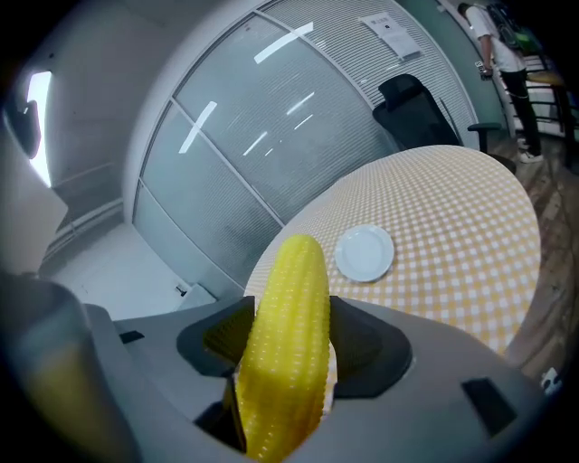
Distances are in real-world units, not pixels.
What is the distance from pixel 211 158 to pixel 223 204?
413mm

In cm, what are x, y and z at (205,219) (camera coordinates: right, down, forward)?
(-85.3, -11.7, 126.4)

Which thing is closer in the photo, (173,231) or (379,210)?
(379,210)

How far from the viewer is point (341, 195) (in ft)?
2.043

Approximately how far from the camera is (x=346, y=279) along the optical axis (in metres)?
0.250

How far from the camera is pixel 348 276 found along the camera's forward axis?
9.25 inches

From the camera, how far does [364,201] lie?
1.426 feet

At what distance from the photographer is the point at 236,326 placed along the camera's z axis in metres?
0.067

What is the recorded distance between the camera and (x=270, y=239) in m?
1.259

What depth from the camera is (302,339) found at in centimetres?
6.3

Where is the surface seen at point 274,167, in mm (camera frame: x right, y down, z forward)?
(-113, -468, 961)

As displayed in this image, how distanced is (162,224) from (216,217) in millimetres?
977

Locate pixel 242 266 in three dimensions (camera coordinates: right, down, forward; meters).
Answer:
(-0.538, 0.408, 1.499)

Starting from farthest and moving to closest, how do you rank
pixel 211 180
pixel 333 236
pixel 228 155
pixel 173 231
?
1. pixel 173 231
2. pixel 211 180
3. pixel 228 155
4. pixel 333 236

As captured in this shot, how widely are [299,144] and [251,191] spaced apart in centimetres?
51.3

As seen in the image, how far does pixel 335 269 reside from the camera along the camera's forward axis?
0.295 metres

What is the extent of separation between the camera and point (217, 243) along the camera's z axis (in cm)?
139.4

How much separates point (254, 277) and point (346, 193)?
1.875ft

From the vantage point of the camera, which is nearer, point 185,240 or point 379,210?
point 379,210

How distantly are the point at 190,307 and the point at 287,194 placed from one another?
2.084 m

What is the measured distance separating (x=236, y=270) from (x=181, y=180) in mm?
1162

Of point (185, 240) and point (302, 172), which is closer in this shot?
point (302, 172)

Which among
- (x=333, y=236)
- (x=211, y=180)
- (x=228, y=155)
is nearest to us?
(x=333, y=236)
